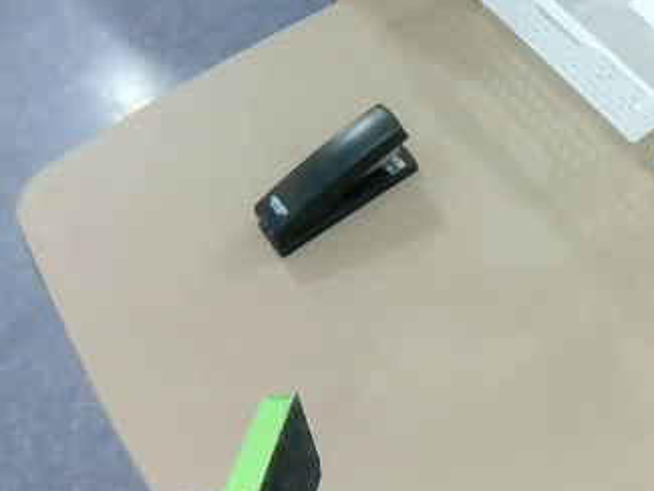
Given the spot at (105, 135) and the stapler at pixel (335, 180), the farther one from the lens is the spot at (105, 135).
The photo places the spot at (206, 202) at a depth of 53.6 centimeters.
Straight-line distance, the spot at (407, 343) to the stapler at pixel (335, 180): 11.6 centimeters.
